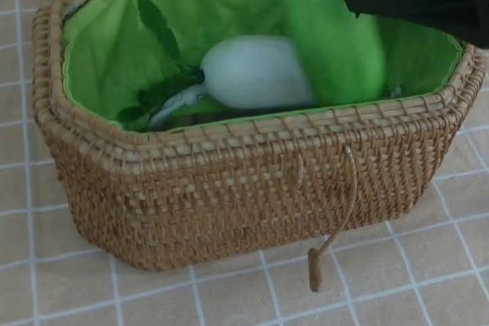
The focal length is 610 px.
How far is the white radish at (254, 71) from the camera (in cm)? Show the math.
Physical span ≈ 6.9 cm
Endpoints: (204, 74), (304, 70)
Span in pixels = √((304 - 204)² + (74 - 70)²) = 100 px
Depth = focal length · physical span / span in pixels = 610 · 6.9 / 100 = 42.1 cm
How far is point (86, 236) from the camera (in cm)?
40.2
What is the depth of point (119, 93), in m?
0.418
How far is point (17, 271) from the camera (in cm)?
40.4
